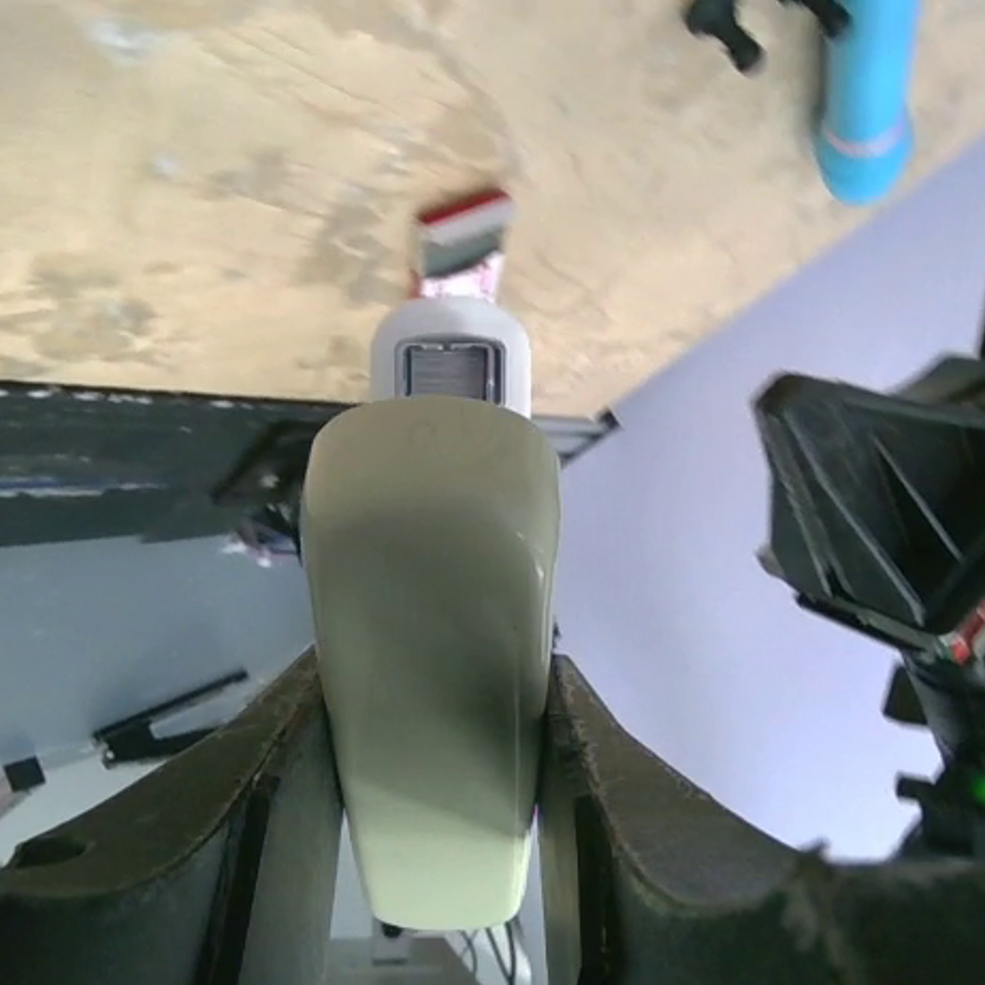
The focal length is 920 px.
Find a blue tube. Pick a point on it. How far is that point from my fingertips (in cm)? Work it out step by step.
Where the fingertips would meet: pixel (442, 662), depth ~ 14.8 cm
Blue tube: pixel (864, 139), depth ~ 42.3 cm
Forward = object depth - fingertip depth = 42.3 - 14.8 = 27.5 cm
Right of the fingertips ~ 18.1 cm
Down from the fingertips ~ -19.7 cm
Straight-line distance = sqrt(forward**2 + right**2 + down**2) = sqrt(27.5**2 + 18.1**2 + (-19.7)**2) = 38.4 cm
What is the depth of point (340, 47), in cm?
26.3
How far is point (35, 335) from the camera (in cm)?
31.0
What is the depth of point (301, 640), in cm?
93.5
